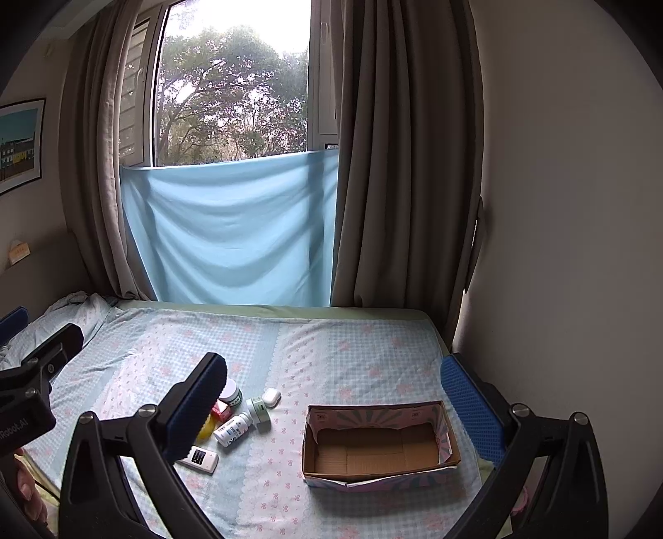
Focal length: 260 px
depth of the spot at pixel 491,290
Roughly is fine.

79 cm.

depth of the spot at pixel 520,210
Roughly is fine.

60 cm.

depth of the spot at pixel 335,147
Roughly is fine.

100 cm.

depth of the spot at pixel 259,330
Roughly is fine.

92 cm.

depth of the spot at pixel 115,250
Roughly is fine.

91 cm.

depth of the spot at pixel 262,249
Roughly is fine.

119 cm.

